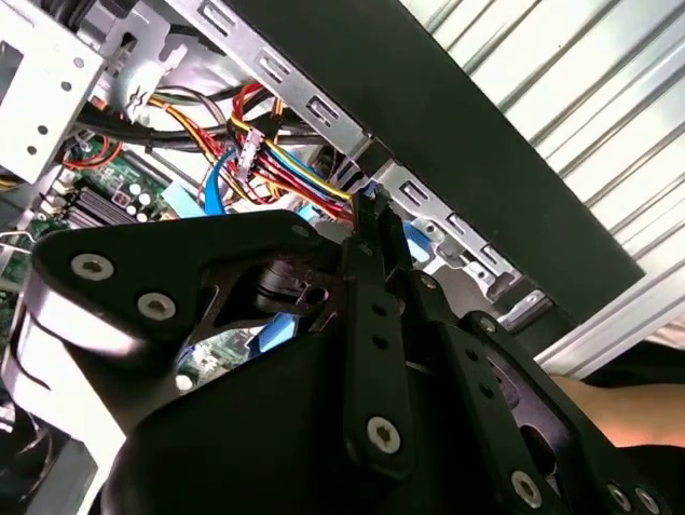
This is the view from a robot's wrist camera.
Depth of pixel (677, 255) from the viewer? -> Estimated at 38.7 cm.
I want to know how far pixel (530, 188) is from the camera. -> Looks like 16.5 cm.
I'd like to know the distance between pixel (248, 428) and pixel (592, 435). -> It's about 7.6 cm.
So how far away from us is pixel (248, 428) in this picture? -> That's 6.4 cm.
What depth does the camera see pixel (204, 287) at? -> That's 8.8 cm.
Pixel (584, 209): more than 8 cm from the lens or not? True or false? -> True
